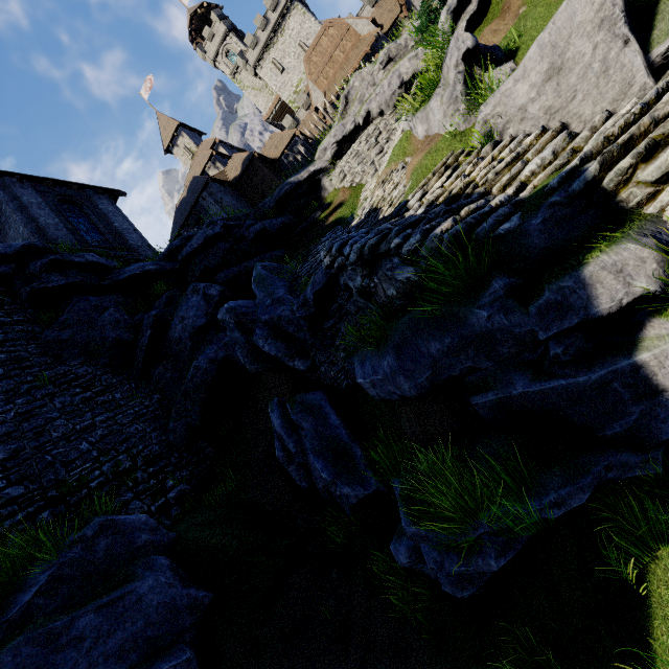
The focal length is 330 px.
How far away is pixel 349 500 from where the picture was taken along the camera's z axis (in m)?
6.63

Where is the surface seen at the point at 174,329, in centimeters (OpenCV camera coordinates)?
(-683, -20, 1423)

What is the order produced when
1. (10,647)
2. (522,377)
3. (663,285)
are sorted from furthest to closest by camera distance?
1. (10,647)
2. (522,377)
3. (663,285)

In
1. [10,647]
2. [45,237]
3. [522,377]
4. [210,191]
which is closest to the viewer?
[522,377]

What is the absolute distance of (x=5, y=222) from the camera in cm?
1627

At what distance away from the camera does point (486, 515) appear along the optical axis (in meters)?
3.59

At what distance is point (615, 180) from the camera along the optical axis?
127 inches

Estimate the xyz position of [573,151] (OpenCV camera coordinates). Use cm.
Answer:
(333, -256, 466)

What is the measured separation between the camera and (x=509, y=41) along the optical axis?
8.02 m

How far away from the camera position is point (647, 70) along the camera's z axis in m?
4.26

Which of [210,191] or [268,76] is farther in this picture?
[268,76]

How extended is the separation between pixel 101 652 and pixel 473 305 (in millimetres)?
7401

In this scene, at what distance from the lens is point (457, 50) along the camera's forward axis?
7547 millimetres

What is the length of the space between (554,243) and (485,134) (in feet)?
14.7

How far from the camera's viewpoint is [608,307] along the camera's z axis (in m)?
2.86

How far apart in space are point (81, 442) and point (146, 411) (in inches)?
90.6

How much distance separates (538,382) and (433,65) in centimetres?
813

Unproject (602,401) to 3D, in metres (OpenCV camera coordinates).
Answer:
(2.69, 0.68, 3.36)

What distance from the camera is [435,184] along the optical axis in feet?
23.2

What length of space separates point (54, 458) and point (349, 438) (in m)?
9.49

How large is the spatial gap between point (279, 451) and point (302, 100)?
45177 millimetres

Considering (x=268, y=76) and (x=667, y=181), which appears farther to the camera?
(x=268, y=76)

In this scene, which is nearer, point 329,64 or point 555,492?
point 555,492
